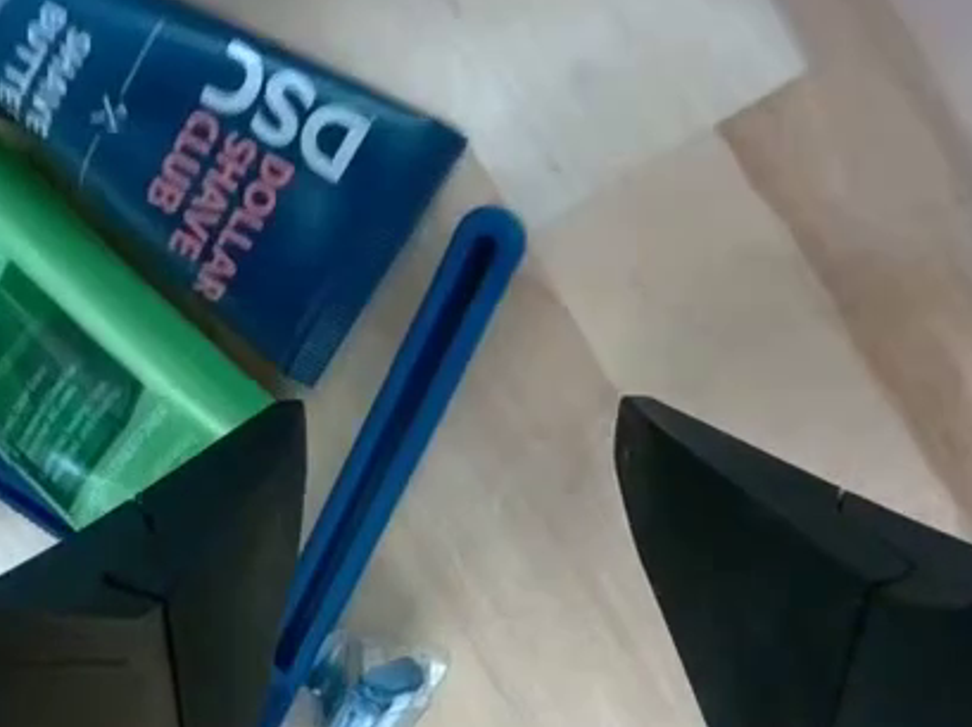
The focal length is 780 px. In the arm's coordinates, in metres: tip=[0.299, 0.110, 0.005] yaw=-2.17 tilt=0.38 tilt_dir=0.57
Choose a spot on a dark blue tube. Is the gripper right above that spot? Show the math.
Dark blue tube: at (124, 124)
Where the gripper would land: (497, 419)
Offset right in the picture ≈ -0.048 m
Offset up in the picture ≈ 0.044 m
Picture right, in the arm's axes = (cos(yaw), sin(yaw)) = (cos(-2.17), sin(-2.17)) = (-0.564, -0.826)
Picture up, in the arm's axes = (-sin(yaw), cos(yaw)) = (0.826, -0.564)
Move = offset right × picture right + offset up × picture up = -0.048 × (-0.564, -0.826) + 0.044 × (0.826, -0.564) = (0.063, 0.015) m
New position = tip + move = (0.299, 0.110) + (0.063, 0.015) = (0.362, 0.125) m
Length of the move = √(0.063² + 0.015²) = 0.065 m
Lined up (within 0.02 m)? 0.065 ≥ 0.02, so no
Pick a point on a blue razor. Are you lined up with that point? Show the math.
Blue razor: at (388, 457)
Where the gripper would land: (497, 419)
Offset right in the picture ≈ -0.014 m
Offset up in the picture ≈ -0.005 m
Picture right, in the arm's axes = (cos(yaw), sin(yaw)) = (cos(-2.17), sin(-2.17)) = (-0.564, -0.826)
Picture up, in the arm's axes = (-sin(yaw), cos(yaw)) = (0.826, -0.564)
Move = offset right × picture right + offset up × picture up = -0.014 × (-0.564, -0.826) + (-0.005) × (0.826, -0.564) = (0.004, 0.014) m
New position = tip + move = (0.299, 0.110) + (0.004, 0.014) = (0.303, 0.124) m
Length of the move = √(0.004² + 0.014²) = 0.015 m
Lined up (within 0.02 m)? 0.015 < 0.02, so yes
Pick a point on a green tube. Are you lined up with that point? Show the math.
Green tube: at (5, 338)
Where the gripper would land: (497, 419)
Offset right in the picture ≈ -0.069 m
Offset up in the picture ≈ 0.012 m
Picture right, in the arm's axes = (cos(yaw), sin(yaw)) = (cos(-2.17), sin(-2.17)) = (-0.564, -0.826)
Picture up, in the arm's axes = (-sin(yaw), cos(yaw)) = (0.826, -0.564)
Move = offset right × picture right + offset up × picture up = -0.069 × (-0.564, -0.826) + 0.012 × (0.826, -0.564) = (0.049, 0.050) m
New position = tip + move = (0.299, 0.110) + (0.049, 0.050) = (0.348, 0.160) m
Length of the move = √(0.049² + 0.050²) = 0.070 m
Lined up (within 0.02 m)? 0.070 ≥ 0.02, so no
